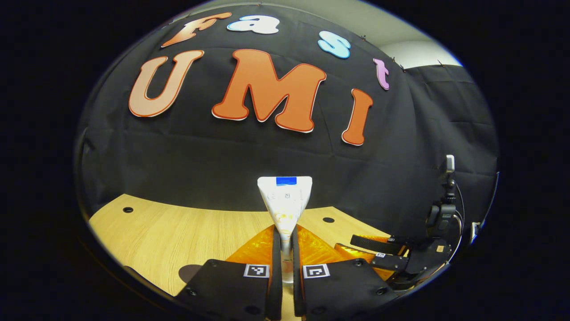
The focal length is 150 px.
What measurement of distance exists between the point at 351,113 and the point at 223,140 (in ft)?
2.027

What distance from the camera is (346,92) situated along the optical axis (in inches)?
23.22

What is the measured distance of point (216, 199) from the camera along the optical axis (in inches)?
20.87

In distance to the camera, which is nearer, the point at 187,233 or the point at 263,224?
the point at 187,233

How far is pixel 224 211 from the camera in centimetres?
56.1

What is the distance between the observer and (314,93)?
533 millimetres

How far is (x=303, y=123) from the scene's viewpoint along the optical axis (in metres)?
0.556

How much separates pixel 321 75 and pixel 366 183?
765 millimetres

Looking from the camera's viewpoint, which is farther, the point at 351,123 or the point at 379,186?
the point at 379,186

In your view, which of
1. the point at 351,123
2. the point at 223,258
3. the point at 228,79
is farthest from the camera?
the point at 351,123

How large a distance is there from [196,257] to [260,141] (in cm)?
50.8

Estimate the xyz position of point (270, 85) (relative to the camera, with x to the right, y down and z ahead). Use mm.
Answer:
(-58, -330, 458)

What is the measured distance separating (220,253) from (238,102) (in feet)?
1.871

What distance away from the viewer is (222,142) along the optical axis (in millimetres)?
470

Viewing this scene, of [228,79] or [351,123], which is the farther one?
[351,123]

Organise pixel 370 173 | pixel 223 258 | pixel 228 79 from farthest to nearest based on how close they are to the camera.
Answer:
1. pixel 370 173
2. pixel 228 79
3. pixel 223 258

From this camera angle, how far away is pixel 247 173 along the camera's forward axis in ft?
1.783

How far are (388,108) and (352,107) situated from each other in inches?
16.27

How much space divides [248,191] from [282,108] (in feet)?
1.318

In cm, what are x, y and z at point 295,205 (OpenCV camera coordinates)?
(0.8, 4.2, 11.9)

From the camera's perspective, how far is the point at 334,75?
1.772 ft

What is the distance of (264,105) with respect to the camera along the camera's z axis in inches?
18.72

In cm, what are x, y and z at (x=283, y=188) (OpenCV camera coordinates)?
(-0.2, 2.5, 12.5)
